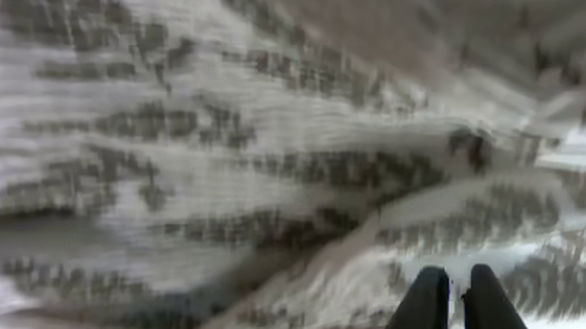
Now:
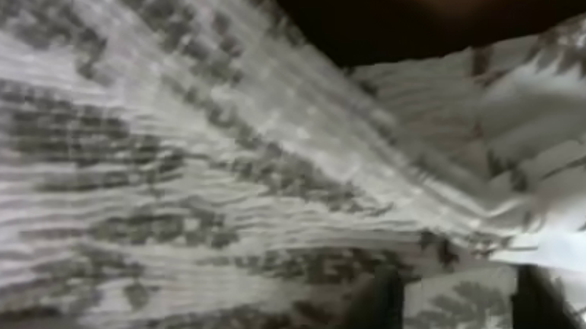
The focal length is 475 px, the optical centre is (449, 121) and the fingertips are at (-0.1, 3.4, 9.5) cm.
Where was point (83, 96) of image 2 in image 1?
out of view
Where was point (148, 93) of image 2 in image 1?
out of view
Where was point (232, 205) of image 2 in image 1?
[248, 102]
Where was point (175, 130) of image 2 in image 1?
[184, 13]
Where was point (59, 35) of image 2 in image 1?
out of view
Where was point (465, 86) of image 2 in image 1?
out of view
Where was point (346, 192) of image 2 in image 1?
[373, 90]
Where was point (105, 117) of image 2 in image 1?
out of view
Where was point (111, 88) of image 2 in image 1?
out of view
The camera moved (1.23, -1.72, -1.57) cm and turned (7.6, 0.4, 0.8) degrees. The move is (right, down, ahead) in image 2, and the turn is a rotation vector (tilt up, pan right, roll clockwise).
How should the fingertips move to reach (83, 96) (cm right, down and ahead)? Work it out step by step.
In image 1: out of view, so can't triangulate
Depth ≈ 16.6 cm
Right of the camera = (x - centre x) * depth / focal length = (83 - 449) * 16.6 / 475 = -12.8 cm
Down from the camera = (y - centre y) * depth / focal length = (96 - 121) * 16.6 / 475 = -0.9 cm
Offset = (right, down, depth) - fingertips = (-12.8, -0.9, 16.6) - (-0.1, 3.4, 9.5) = (-12.7, -4.3, 7.1) cm
Between the fingers? no
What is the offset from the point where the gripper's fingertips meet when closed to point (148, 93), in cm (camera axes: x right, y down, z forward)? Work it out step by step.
In image 1: out of view, so can't triangulate
Depth ≈ 16.1 cm
Right of the camera = (x - centre x) * depth / focal length = (148 - 449) * 16.1 / 475 = -10.2 cm
Down from the camera = (y - centre y) * depth / focal length = (93 - 121) * 16.1 / 475 = -0.9 cm
Offset = (right, down, depth) - fingertips = (-10.2, -0.9, 16.1) - (-0.1, 3.4, 9.5) = (-10.1, -4.3, 6.6) cm
Between the fingers? no
